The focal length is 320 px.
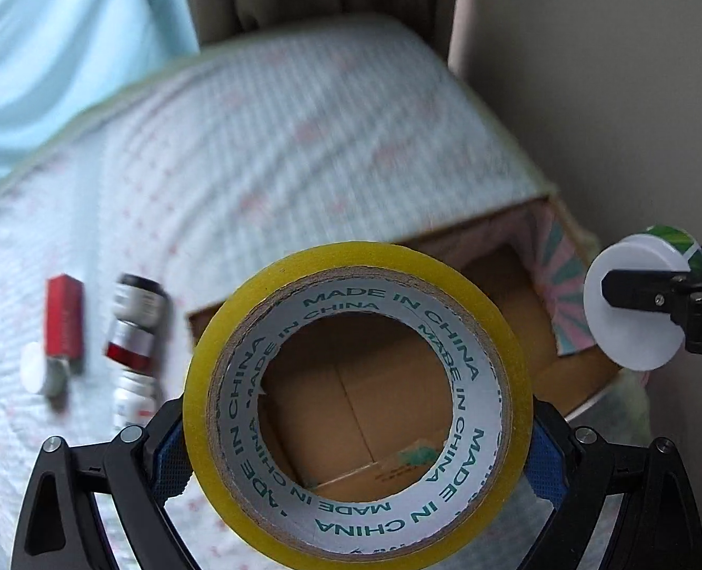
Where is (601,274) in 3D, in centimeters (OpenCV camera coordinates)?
(12.6, -0.5, 12.8)

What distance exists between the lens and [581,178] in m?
0.445

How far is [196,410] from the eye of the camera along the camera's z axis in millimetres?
77

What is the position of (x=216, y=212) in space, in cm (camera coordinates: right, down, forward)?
(-15.7, -8.4, 34.8)

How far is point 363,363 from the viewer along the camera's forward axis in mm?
297

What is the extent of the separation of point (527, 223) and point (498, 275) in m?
0.065

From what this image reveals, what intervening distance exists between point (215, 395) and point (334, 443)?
22.8 centimetres

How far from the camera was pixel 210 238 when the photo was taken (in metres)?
0.338

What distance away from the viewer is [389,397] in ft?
0.946

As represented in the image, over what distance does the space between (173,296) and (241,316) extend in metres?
0.290

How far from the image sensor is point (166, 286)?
32.4 centimetres

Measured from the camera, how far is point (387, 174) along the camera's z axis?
1.181ft

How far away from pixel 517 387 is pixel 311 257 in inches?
2.73

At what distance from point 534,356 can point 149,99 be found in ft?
2.194

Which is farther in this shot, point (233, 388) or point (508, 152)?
point (508, 152)

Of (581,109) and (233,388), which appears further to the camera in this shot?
(581,109)

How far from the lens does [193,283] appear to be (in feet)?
1.065

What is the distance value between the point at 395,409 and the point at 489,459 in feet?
0.708

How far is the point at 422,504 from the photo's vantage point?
8.7 centimetres

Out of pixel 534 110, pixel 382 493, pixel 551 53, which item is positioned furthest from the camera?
pixel 534 110

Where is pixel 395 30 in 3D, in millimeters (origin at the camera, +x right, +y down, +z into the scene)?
(79, -470, 460)

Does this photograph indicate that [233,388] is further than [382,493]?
No

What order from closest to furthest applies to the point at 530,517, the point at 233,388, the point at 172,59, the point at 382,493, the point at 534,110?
the point at 233,388
the point at 382,493
the point at 530,517
the point at 534,110
the point at 172,59
